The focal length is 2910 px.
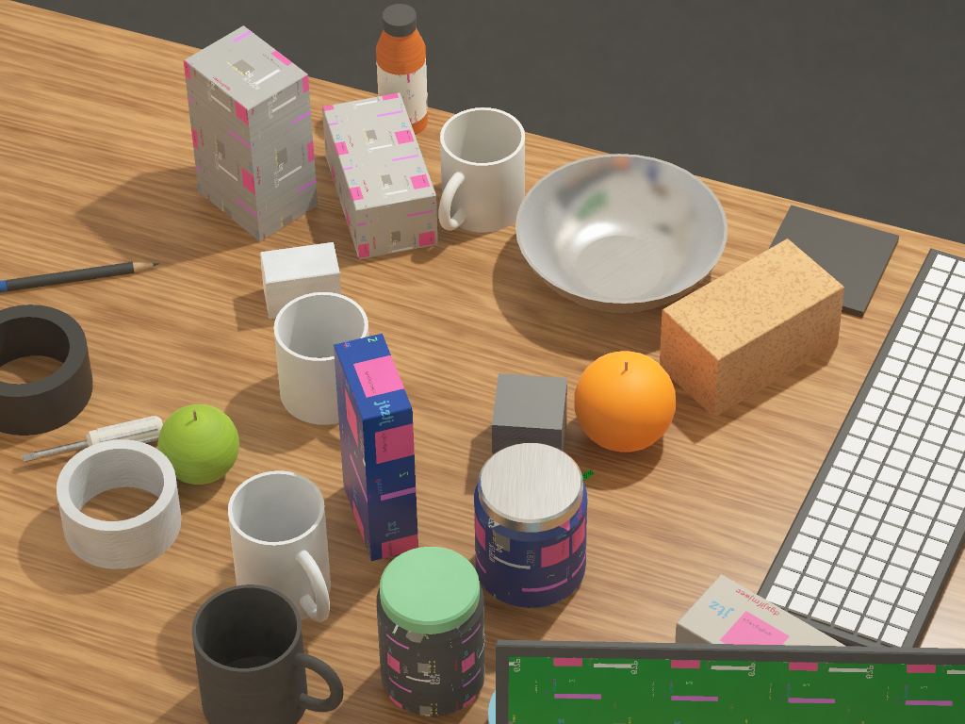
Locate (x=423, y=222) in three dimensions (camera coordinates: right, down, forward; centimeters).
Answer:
(-5.1, -12.2, 253.5)

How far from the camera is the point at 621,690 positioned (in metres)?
2.019

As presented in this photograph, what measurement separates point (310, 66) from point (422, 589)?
158.9 centimetres

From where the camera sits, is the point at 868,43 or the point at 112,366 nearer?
the point at 112,366

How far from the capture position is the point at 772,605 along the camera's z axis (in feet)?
7.194

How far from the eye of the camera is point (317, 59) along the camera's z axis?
3.646 metres

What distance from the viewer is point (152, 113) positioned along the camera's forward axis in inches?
105.52

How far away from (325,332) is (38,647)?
0.372 metres

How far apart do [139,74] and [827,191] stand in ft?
3.466

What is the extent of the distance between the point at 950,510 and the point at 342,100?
0.717m

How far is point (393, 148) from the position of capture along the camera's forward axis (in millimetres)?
2555

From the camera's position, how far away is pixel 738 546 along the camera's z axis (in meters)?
2.326

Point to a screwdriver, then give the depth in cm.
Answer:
(115, 432), 239.0 cm

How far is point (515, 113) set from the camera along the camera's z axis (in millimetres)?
3574

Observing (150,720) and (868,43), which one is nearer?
(150,720)

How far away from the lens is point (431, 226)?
8.338ft

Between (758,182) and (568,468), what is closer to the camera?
(568,468)

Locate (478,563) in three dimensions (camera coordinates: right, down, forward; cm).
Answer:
(-0.3, 15.8, 228.5)
